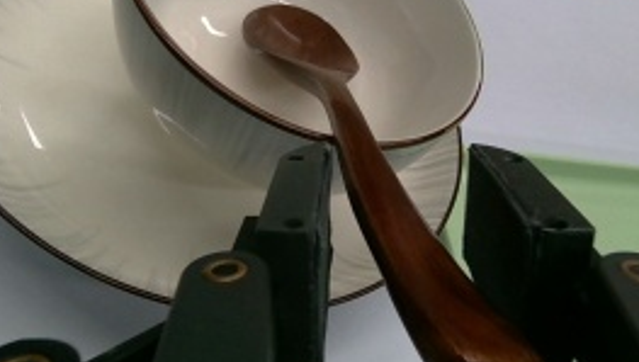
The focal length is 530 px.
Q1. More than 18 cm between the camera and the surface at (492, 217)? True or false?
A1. False

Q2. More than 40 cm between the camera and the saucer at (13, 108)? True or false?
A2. False

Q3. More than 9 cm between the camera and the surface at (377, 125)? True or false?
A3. True

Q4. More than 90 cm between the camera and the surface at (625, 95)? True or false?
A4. False

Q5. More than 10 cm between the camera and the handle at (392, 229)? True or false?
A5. False

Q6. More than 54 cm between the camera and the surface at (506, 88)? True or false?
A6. False

